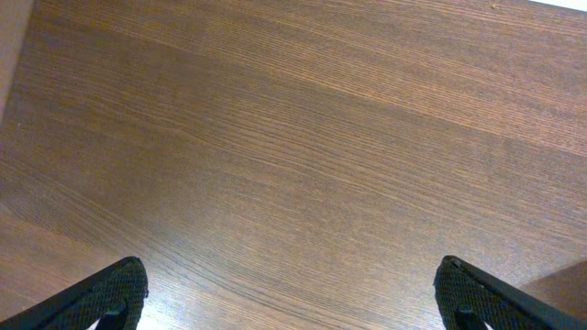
camera to the spot at pixel (407, 313) distance pls
Give it in centimeters. Just the number. 33.2
camera to the spot at pixel (92, 107) distance pls
Give it in centimeters. Just the number. 38.9
camera to the spot at pixel (439, 94) distance pls
Give it in centimeters. Just the number. 33.2
camera to the spot at pixel (198, 133) distance pls
Give it in centimeters. Just the number. 36.8
camera to the spot at pixel (442, 239) distance pls
Give it in centimeters. Just the number. 32.9
camera to the spot at pixel (201, 19) distance pls
Give it in centimeters. Just the number. 37.1
At what distance from the camera does the spot at pixel (46, 313) appear (centimeters)? Just the number. 6.0
